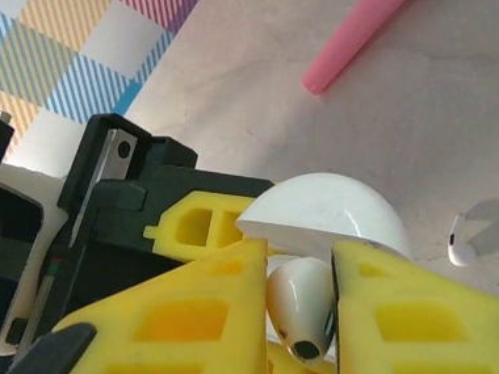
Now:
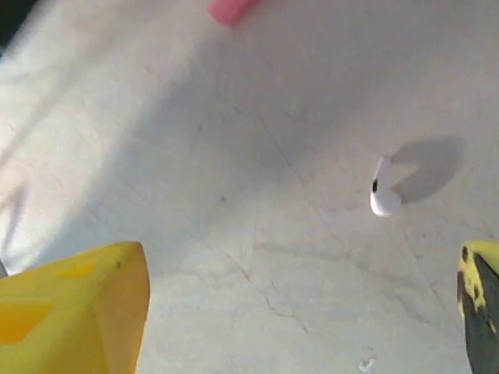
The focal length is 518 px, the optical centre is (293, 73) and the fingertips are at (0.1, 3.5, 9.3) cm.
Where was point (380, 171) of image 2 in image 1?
[457, 227]
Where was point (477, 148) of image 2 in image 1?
out of view
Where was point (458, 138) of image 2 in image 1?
out of view
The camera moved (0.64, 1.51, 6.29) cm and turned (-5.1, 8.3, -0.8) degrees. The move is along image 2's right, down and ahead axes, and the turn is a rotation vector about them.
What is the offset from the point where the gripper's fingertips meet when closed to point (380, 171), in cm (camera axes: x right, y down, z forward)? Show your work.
Match in image 1: (457, 227)
Lens distortion: small
With the camera's turn undone = (457, 227) rotated by (5.1, -8.3, 0.8) degrees = (373, 175)
Shift in x = 373 - 380 = -7 px, too small to triangulate
Depth by eye ~ 29.3 cm
Right of the camera = (x - centre x) * depth / focal length = (380 - 293) * 29.3 / 518 = 4.9 cm
Down from the camera = (y - centre y) * depth / focal length = (171 - 73) * 29.3 / 518 = 5.5 cm
From the fingertips = (right, down, depth) - fingertips = (4.9, 5.5, 29.3) - (0.1, 3.5, 9.3) = (4.8, 2.0, 20.0) cm
Is that point where the fingertips would close? no
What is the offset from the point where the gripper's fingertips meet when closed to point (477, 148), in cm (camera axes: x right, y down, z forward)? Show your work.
Match in image 1: out of view, so can't triangulate
Depth by eye ~ 27.5 cm
Right of the camera = (x - centre x) * depth / focal length = (477 - 293) * 27.5 / 518 = 9.8 cm
Down from the camera = (y - centre y) * depth / focal length = (148 - 73) * 27.5 / 518 = 4.0 cm
From the fingertips = (right, down, depth) - fingertips = (9.8, 4.0, 27.5) - (0.1, 3.5, 9.3) = (9.7, 0.5, 18.2) cm
Is that point where the fingertips would close? no
